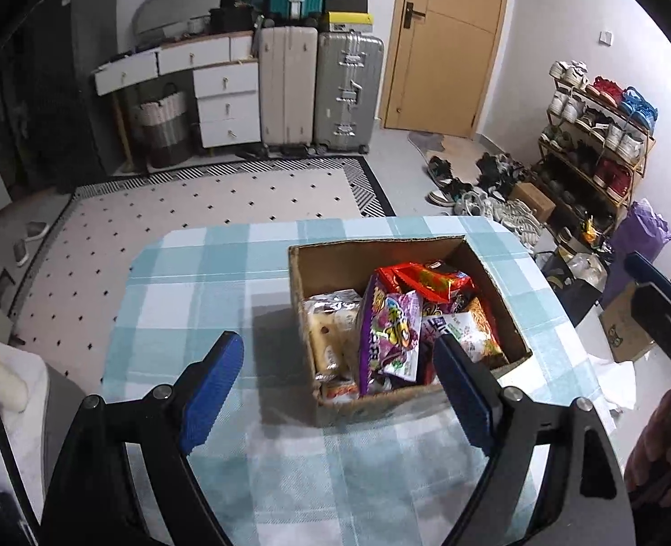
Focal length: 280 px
What depth would a depth sensor at the camera report for the orange noodle-snack bag located at (478,333)?
About 25.7 centimetres.
Give me the range from the camera to the purple candy bag located at (390,333).
About 25.1 centimetres.
Depth reading at the red cookie packet located at (429,281)?
About 30.2 centimetres.
Looking at this photo, is the table located at (201,284) or the pale cake packet located at (332,329) farther from where the picture was taken?
The table.
From the camera, how far is the cardboard box located at (484,287)?
About 31.7 centimetres.
Estimate the distance between the camera and the point at (385,79).
About 207.1 centimetres.
is the camera less than 15 centimetres away from the point at (172,408)
Answer yes or no.
Yes.
If you measured from the camera, would the point at (423,181) or the point at (324,63) be closer?
The point at (324,63).
